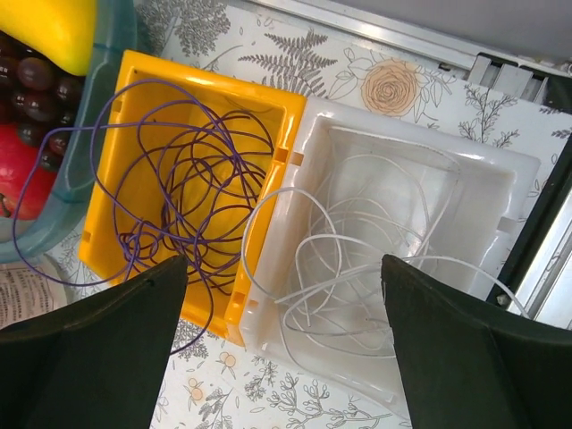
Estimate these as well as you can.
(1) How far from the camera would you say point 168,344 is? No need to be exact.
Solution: Estimated at 0.13 m.
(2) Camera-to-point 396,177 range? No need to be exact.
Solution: Estimated at 0.26 m.
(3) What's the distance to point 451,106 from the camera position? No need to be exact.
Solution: Looks like 0.25 m.
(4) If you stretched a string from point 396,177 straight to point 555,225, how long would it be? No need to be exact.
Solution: approx 0.11 m
